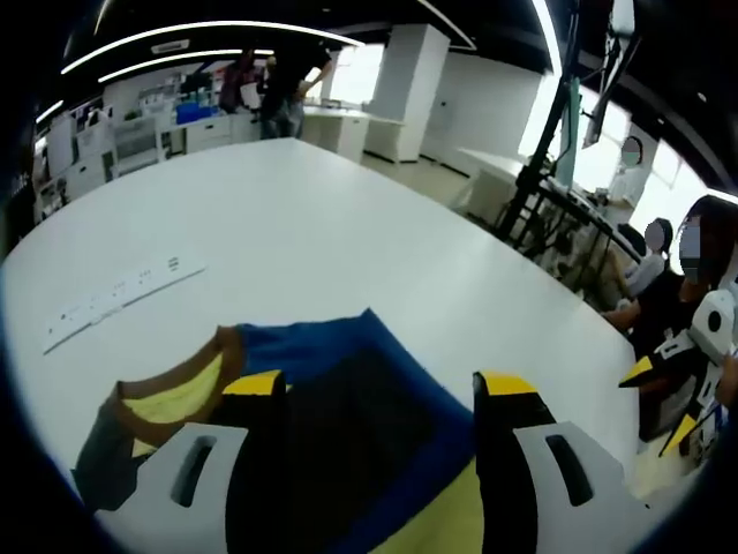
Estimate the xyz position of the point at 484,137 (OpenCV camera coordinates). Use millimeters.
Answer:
(1830, -2353, 3479)

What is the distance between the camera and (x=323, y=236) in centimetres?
30.6

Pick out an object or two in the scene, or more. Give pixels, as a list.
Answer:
- ruler [121,302]
- brown-edged collar [173,387]

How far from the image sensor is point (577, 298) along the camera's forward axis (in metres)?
0.34

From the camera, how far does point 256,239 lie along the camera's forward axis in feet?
0.89

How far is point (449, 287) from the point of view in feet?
0.92

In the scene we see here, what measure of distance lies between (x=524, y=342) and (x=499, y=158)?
2.60m

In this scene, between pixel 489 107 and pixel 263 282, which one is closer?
pixel 263 282

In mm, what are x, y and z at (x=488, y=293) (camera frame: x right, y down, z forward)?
(139, 24, 289)

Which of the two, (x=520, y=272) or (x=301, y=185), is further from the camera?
(x=301, y=185)

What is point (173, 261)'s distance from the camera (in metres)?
0.21

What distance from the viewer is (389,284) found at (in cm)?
26.2

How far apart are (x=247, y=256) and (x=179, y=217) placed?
0.563 feet

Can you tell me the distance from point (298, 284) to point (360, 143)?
2876 mm

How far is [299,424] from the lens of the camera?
13.3 cm

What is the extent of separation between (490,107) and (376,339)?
4.55 meters

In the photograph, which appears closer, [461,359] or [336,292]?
[461,359]

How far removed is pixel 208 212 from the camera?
296mm
